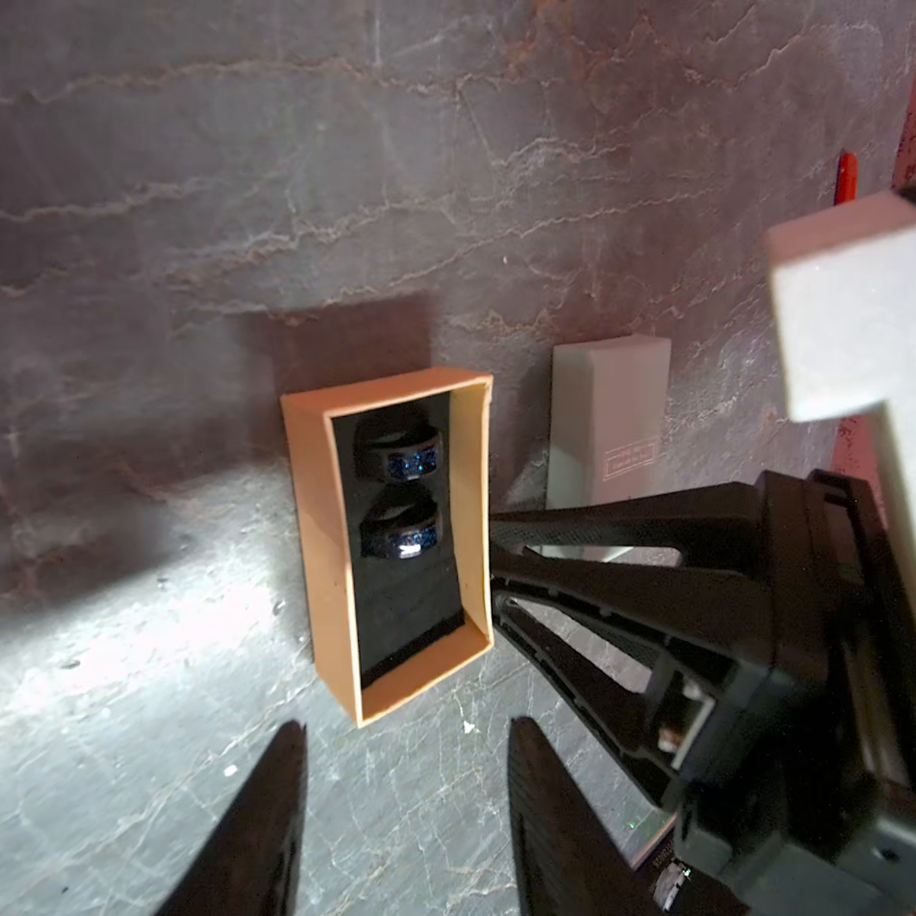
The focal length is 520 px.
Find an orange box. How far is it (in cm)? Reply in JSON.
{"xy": [308, 408], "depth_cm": 11.5}
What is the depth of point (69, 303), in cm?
9.7
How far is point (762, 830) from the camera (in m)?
0.102
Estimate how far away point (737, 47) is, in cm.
20.9
